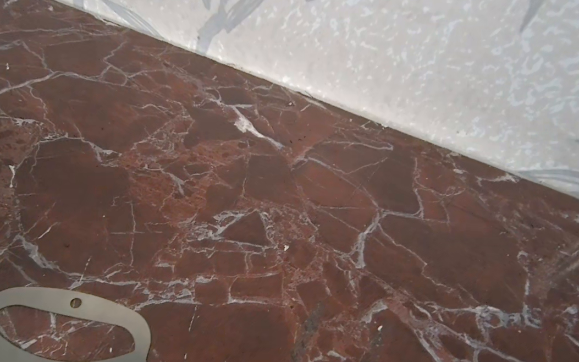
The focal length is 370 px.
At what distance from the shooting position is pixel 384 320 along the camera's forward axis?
0.318 m

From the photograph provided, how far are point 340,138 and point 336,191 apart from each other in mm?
87

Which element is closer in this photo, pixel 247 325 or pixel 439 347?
pixel 247 325

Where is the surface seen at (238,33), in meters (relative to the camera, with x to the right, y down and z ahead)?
(-0.074, -0.186, 0.539)

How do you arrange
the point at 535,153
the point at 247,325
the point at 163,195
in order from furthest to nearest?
the point at 535,153 > the point at 163,195 > the point at 247,325

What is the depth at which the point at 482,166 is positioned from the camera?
1.674 feet

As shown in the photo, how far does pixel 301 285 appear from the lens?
31.8cm

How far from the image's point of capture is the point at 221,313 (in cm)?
28.1

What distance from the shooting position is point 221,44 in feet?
1.814

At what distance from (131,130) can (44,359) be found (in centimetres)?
23.7

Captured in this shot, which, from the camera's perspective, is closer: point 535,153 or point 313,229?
point 313,229

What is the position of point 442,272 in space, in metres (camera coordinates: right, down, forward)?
(0.145, 0.086, 0.373)

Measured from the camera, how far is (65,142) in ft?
1.172

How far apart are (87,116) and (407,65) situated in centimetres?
39.0

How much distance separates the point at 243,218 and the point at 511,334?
0.259 m

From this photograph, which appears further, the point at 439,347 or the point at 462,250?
the point at 462,250

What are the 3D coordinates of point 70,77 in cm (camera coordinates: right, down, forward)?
(-25.9, -11.3, 42.7)

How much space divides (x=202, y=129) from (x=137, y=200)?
0.122 m

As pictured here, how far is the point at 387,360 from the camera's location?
29.4cm

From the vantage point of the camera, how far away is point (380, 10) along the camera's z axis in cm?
48.8

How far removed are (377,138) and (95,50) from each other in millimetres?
372

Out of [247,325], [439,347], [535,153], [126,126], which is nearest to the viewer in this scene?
[247,325]

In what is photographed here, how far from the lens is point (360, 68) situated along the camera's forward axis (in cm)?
52.9
